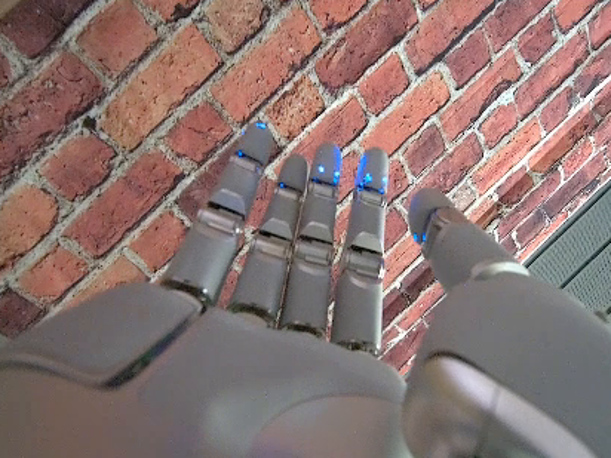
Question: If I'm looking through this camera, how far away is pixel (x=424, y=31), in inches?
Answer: 21.8in

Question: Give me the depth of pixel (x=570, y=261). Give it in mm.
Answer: 1097mm

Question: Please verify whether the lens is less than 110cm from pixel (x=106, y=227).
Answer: yes

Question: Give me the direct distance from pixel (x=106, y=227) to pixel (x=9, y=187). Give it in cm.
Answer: 11.5cm

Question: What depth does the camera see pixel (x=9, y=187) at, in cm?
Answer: 50.1cm

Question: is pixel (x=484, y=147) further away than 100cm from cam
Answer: no

